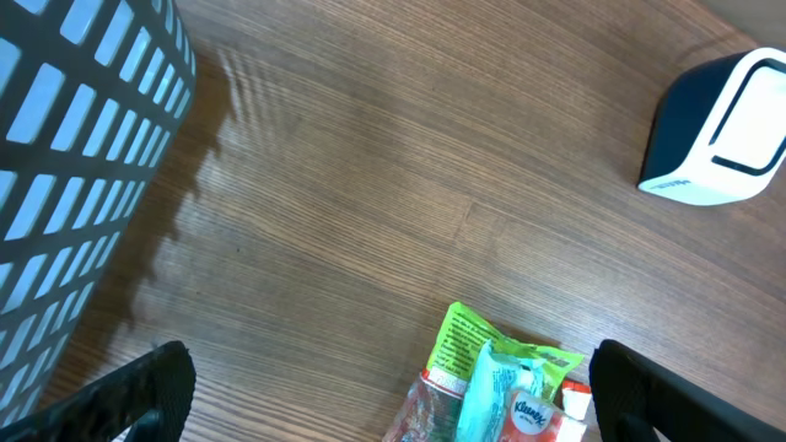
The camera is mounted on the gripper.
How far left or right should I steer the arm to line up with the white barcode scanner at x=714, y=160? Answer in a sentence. The left/right displacement of the white barcode scanner relative to the tool tip is 26.8 centimeters to the right.
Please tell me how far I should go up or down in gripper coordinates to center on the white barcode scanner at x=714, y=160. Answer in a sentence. The up/down offset of the white barcode scanner at x=714, y=160 from the tool axis, in the gripper's frame, is 2.6 centimeters down.
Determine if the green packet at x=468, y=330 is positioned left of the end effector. No
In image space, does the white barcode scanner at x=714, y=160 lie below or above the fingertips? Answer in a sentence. In the photo, the white barcode scanner at x=714, y=160 is above the fingertips.
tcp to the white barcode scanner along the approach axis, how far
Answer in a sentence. The forward offset of the white barcode scanner from the gripper's fingertips along the approach axis is 24.9 centimeters.
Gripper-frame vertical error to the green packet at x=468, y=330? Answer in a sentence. The up/down offset of the green packet at x=468, y=330 from the tool axis, in the gripper frame, is 15.9 centimeters down.
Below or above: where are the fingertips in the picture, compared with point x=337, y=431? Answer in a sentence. In the picture, the fingertips are above point x=337, y=431.
